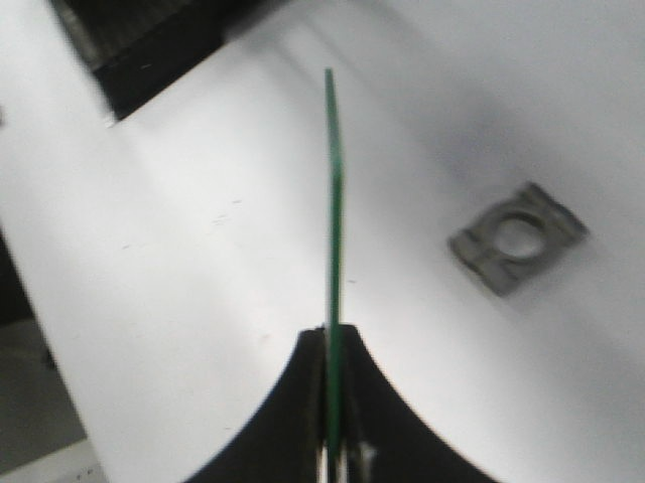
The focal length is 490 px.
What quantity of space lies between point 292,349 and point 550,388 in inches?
4.94

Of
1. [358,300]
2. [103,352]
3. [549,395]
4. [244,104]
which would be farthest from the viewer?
[244,104]

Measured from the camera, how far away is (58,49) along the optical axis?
39.5cm

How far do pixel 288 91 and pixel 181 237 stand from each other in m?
0.118

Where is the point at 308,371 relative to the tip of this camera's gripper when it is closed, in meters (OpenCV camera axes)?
(-0.005, -0.006, -0.026)

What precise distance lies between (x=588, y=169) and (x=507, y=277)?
0.077 m

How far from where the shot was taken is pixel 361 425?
0.244 feet

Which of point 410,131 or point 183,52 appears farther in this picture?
point 183,52

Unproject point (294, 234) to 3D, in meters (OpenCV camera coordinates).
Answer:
(-0.014, 0.003, 0.289)

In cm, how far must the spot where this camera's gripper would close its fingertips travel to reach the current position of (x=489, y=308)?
15.5

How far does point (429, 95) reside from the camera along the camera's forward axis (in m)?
0.301

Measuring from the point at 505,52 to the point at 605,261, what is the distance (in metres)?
0.136

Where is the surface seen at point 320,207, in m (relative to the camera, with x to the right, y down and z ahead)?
(0.001, -0.013, 0.291)

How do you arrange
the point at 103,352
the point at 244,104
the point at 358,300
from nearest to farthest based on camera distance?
the point at 358,300 → the point at 103,352 → the point at 244,104

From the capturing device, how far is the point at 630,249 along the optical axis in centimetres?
24.3

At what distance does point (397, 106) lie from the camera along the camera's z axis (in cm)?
30.4

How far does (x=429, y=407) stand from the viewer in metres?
0.239

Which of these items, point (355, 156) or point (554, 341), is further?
point (355, 156)

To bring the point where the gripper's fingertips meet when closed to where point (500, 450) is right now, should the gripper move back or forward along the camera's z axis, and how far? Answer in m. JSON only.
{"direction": "forward", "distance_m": 0.109}

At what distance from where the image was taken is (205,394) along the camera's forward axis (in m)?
0.266

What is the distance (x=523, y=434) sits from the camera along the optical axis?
22.6 cm

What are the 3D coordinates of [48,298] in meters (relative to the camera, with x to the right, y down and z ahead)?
(-0.168, 0.042, 0.311)

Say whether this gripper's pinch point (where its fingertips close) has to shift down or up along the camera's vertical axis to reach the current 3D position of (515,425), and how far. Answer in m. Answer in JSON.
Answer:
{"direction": "down", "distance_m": 0.057}

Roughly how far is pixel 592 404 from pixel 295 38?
0.278 meters

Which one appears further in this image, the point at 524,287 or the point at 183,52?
the point at 183,52

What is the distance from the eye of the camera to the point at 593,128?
270 mm
